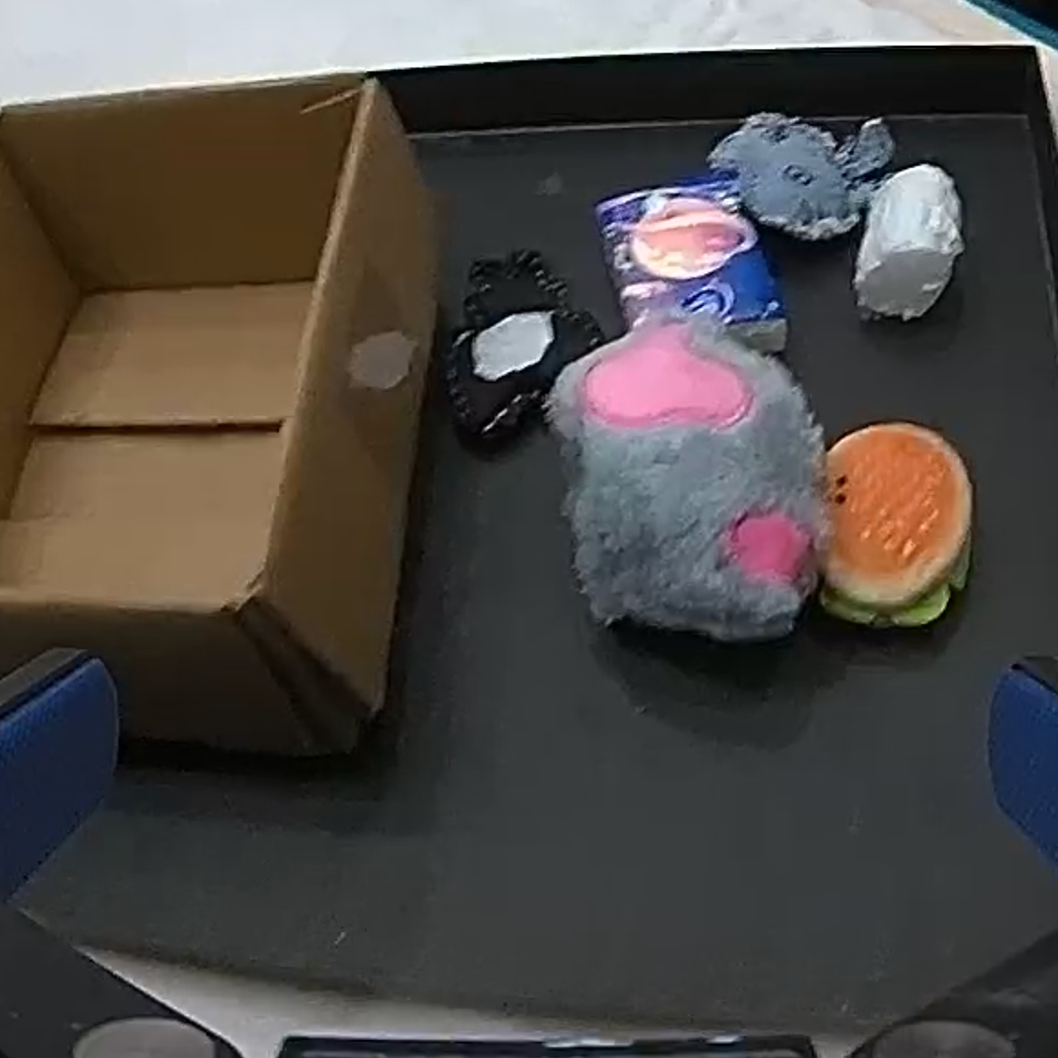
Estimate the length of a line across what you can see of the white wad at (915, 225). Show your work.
Actual size ~ 5.5 cm
Edge pixels: (890, 322), (932, 165)
Apparent size = sqrt((932 - 890)**2 + (322 - 165)**2) = 163 px
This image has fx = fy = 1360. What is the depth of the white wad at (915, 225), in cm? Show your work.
Distance from the camera = focal length * actual size / apparent size = 1360 * 5.5 / 163 = 45.9 cm
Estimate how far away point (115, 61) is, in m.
0.659
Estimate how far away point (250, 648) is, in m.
0.332
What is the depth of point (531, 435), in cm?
45.6
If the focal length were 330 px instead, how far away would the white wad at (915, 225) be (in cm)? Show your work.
Distance from the camera = focal length * actual size / apparent size = 330 * 5.5 / 163 = 11.1 cm
